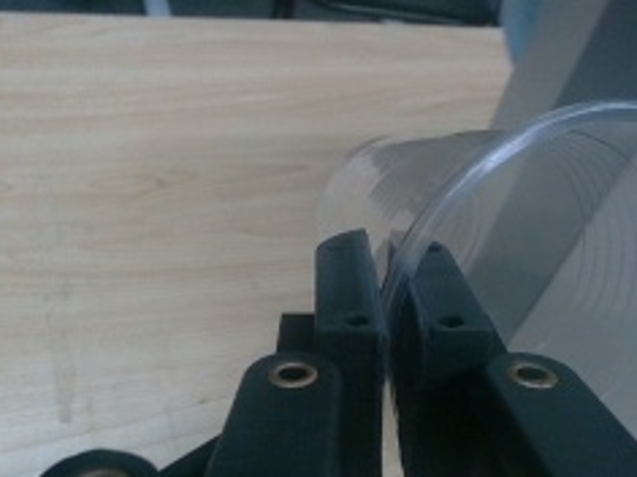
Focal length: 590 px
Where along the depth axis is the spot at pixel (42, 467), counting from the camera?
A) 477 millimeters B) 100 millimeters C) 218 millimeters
C) 218 millimeters
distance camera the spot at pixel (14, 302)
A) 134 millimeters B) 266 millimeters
B) 266 millimeters
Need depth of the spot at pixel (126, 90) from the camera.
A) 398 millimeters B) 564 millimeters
A) 398 millimeters
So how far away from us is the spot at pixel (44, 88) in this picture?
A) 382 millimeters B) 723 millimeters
A) 382 millimeters
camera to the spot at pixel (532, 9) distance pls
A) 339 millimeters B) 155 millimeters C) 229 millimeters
C) 229 millimeters
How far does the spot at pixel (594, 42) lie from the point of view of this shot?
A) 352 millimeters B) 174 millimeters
B) 174 millimeters
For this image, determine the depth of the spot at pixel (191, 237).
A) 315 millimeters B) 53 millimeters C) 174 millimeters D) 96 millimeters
A) 315 millimeters
